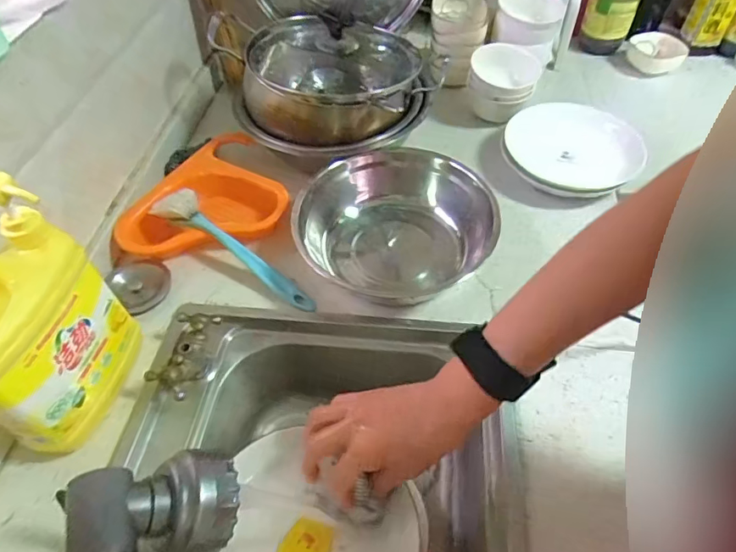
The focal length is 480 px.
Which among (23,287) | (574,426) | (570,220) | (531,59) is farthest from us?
(531,59)

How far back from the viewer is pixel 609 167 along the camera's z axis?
722 millimetres

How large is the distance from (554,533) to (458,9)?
2.637ft

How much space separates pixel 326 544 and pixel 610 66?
3.134 ft

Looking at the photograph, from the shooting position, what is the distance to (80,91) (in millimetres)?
591

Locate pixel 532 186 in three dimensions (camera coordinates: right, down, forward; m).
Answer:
(0.243, -0.132, 0.713)

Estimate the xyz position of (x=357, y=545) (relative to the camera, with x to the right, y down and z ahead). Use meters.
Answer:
(-0.008, 0.217, 0.392)

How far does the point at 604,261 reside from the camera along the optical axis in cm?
30.5

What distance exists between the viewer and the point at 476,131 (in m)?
0.801

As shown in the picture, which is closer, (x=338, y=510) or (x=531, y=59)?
(x=338, y=510)

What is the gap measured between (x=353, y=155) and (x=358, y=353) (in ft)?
0.862

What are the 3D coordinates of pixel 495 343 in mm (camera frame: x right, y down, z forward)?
(93, 49, 352)

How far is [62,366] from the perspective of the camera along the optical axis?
438mm

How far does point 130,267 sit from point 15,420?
0.238 metres

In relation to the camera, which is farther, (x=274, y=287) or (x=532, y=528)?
(x=274, y=287)

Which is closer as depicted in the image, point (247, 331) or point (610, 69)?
point (247, 331)

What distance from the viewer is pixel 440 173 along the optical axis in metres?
0.659

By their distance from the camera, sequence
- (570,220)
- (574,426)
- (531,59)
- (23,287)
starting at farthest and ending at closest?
(531,59) → (570,220) → (574,426) → (23,287)

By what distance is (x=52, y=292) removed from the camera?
43.0 centimetres

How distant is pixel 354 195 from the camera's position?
0.662 metres

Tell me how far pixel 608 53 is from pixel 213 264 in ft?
2.778

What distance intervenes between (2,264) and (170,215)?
24.5 cm

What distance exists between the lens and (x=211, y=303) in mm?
621
